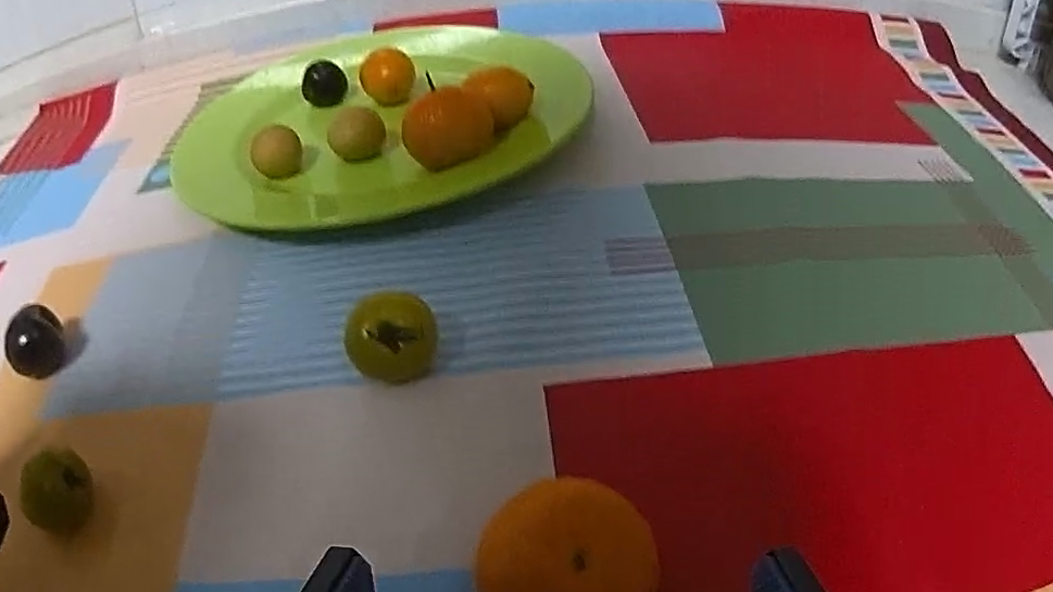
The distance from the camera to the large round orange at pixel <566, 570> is 13.3 centimeters.
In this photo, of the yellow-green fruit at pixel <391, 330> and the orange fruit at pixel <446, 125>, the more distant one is the orange fruit.
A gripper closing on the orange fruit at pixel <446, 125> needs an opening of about 4.0 centimeters.
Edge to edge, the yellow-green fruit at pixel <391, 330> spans 2.9 centimeters.
